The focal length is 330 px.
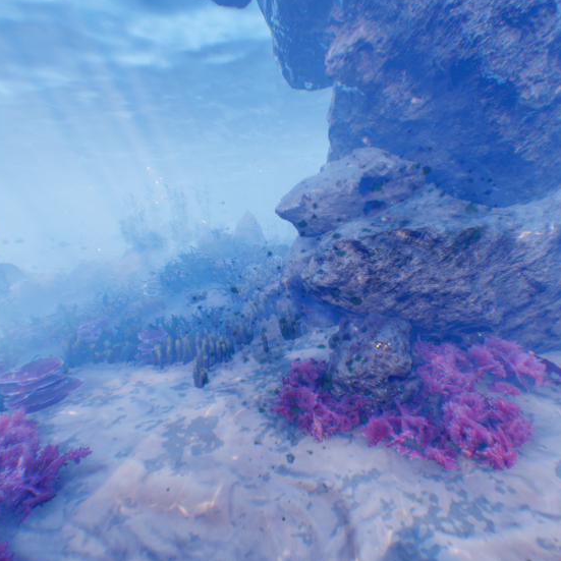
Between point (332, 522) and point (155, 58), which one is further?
point (155, 58)

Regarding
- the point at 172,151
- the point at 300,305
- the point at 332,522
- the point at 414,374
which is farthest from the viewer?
the point at 172,151

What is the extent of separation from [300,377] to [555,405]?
479cm

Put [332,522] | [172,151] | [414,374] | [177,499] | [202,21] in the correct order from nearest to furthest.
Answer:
1. [332,522]
2. [177,499]
3. [414,374]
4. [202,21]
5. [172,151]

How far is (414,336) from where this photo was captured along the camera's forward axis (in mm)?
7996

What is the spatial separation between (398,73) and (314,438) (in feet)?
28.6

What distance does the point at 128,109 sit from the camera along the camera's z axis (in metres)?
23.5

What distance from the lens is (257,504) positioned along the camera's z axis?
4977 mm

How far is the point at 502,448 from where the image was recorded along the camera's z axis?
5116 mm

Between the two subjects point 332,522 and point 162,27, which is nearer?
point 332,522

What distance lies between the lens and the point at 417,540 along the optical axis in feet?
14.3

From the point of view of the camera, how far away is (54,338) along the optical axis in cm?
1229

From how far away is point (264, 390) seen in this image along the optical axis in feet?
24.6

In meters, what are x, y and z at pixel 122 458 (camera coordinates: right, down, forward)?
(-2.67, 3.00, 5.70)

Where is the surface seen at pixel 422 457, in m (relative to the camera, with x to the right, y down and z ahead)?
(2.25, 2.79, 5.31)

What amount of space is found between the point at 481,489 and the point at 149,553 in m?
4.67

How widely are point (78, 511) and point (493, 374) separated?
767 cm

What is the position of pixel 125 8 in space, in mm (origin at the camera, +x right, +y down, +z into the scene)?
(-6300, -11098, 12756)

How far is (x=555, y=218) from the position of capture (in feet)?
23.2

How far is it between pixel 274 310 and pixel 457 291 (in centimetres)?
637

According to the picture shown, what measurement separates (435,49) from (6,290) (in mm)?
21053

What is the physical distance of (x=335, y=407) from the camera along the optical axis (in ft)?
20.6

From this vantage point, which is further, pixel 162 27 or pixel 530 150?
pixel 162 27
